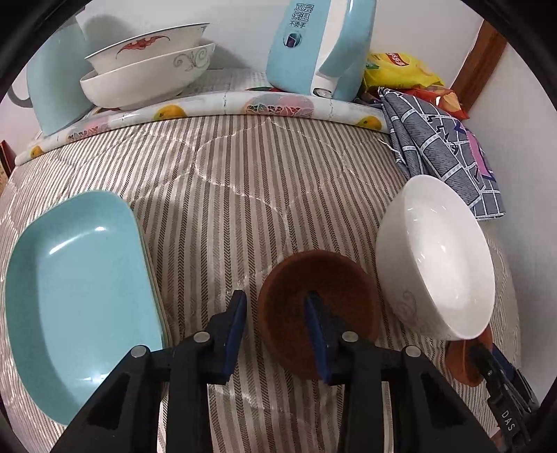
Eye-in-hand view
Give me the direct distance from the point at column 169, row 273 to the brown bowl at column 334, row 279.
~10.6 cm
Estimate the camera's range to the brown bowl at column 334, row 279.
~12.6 cm
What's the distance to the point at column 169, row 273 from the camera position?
~12.9 cm
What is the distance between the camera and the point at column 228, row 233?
~14.9 cm
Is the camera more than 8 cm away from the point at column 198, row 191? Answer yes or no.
yes
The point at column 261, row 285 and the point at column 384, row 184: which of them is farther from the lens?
the point at column 384, row 184
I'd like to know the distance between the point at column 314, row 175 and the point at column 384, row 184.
~8.3 cm
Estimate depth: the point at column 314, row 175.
~18.7 cm
